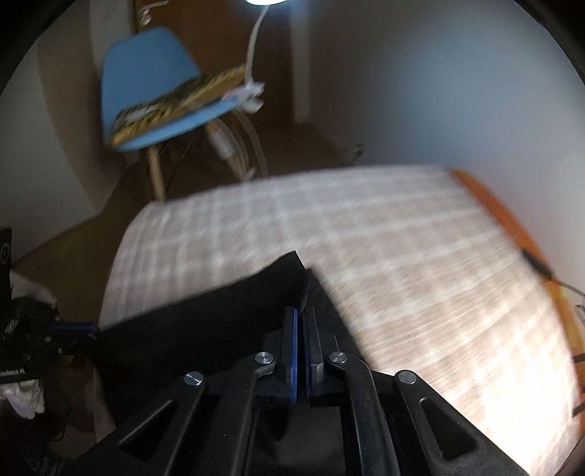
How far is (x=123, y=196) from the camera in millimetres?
1054

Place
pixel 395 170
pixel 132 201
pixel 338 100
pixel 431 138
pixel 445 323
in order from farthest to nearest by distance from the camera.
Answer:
pixel 132 201 > pixel 338 100 > pixel 431 138 > pixel 395 170 > pixel 445 323

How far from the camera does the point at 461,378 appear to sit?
0.138 m

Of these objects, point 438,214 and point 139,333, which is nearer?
point 139,333

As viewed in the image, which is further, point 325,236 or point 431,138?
point 431,138

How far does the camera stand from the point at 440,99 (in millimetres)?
321

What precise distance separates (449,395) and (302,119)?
1.634 m

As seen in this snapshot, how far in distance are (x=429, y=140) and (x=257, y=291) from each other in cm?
49.5

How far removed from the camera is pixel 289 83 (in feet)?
3.948

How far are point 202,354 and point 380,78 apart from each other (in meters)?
0.765

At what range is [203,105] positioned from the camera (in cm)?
44.9

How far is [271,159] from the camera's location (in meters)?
1.073

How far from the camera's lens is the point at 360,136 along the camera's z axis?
0.747 m

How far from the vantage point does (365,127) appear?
69.1 centimetres

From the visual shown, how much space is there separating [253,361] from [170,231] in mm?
248

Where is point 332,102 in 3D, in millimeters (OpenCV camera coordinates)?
(177, -728, 902)

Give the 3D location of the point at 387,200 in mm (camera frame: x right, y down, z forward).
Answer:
(118, -71, 272)
